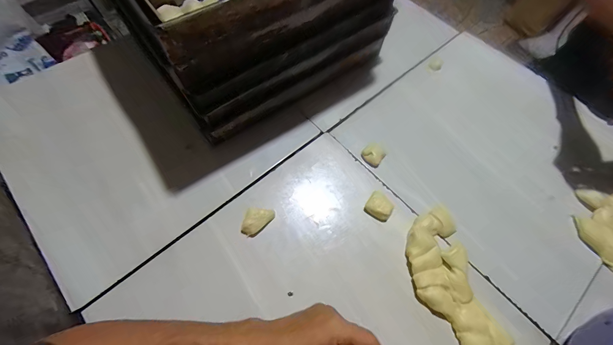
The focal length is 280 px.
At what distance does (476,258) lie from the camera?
2.217ft

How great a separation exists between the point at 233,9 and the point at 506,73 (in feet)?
2.047

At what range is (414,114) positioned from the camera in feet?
2.287

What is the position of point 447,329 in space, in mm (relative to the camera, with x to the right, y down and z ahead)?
(208, 232, 407)

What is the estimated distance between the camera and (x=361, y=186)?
513 mm

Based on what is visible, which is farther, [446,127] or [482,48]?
[446,127]

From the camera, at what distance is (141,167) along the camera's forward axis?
1.608 feet

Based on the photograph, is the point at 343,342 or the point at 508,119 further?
the point at 508,119

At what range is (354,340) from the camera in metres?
0.289

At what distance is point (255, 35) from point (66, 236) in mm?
501

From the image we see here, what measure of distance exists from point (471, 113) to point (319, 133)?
405 millimetres

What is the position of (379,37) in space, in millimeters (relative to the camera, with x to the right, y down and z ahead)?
(158, -293, 598)

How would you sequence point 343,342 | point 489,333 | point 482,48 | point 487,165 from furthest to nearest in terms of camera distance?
point 487,165 > point 482,48 > point 489,333 > point 343,342

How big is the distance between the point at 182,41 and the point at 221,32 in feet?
0.169

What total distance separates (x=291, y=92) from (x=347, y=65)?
0.155 m

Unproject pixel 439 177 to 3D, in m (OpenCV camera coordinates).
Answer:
(0.350, 0.014, 0.726)

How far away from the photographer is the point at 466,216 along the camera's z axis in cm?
70.7

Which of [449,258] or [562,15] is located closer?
[449,258]

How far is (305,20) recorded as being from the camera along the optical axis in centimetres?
44.0

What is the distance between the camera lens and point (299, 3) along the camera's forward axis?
1.332 ft

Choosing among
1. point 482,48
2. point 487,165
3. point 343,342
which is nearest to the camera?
point 343,342

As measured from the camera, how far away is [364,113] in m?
0.677

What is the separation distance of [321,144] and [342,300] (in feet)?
0.939
